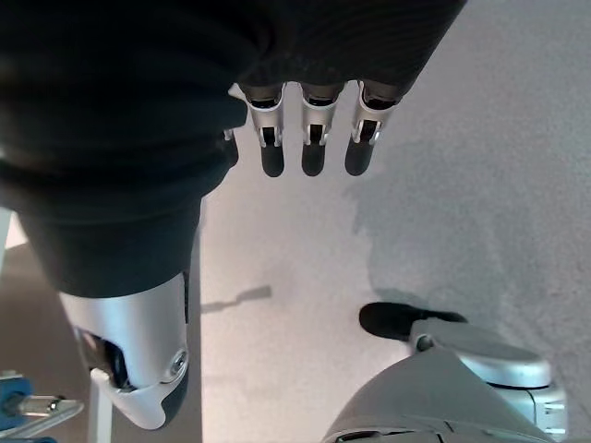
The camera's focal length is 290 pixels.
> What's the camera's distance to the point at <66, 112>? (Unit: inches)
Around 1.7 inches
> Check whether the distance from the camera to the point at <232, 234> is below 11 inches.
No
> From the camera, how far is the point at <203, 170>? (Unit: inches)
Around 2.4 inches
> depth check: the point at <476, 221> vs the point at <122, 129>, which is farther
The point at <476, 221>
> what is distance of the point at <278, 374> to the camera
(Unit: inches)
Around 23.9 inches
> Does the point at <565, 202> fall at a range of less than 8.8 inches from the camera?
No
